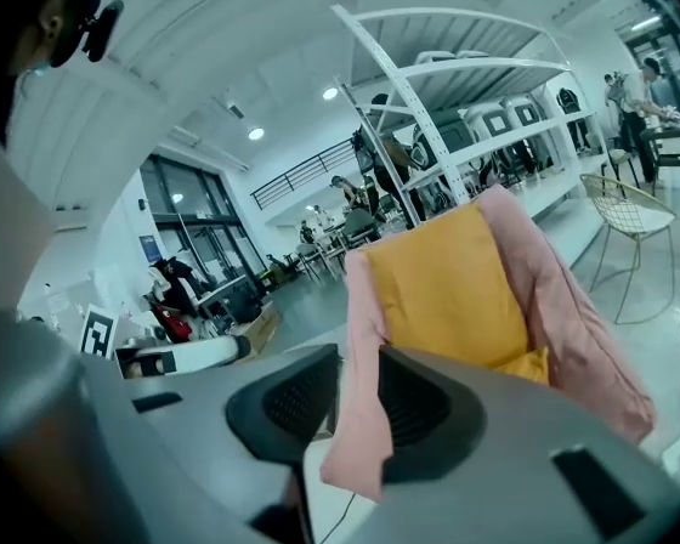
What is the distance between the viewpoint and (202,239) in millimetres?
3789

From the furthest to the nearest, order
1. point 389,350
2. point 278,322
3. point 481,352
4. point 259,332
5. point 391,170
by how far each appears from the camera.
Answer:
1. point 278,322
2. point 259,332
3. point 391,170
4. point 481,352
5. point 389,350

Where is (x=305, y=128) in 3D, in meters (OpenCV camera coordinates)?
(-1.192, -4.515, 4.800)

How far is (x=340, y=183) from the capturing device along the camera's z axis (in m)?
3.098

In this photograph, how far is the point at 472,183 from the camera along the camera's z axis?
116.41 inches

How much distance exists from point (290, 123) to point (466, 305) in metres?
6.724

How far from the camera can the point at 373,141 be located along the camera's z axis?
1.032 m

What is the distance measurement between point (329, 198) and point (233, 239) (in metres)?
3.122

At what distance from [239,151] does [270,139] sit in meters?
1.149

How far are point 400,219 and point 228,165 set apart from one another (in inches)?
232.18

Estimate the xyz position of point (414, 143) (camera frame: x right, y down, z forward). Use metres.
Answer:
(0.368, -0.646, 0.748)

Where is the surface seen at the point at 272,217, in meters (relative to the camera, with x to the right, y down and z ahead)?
(-2.203, -1.719, 5.636)

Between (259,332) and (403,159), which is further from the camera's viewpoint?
(259,332)

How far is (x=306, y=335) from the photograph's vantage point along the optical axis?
1.631m

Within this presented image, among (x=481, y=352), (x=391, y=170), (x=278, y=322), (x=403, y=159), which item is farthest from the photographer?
(x=278, y=322)

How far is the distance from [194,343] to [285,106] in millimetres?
6443

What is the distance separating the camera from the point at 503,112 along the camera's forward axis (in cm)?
58.9

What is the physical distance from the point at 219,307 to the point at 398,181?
8.362 feet

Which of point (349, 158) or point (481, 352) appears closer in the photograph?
point (481, 352)

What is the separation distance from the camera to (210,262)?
3.791 meters

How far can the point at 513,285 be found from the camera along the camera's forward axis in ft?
1.211

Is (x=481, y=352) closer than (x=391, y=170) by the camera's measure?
Yes

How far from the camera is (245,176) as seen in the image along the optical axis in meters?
5.413
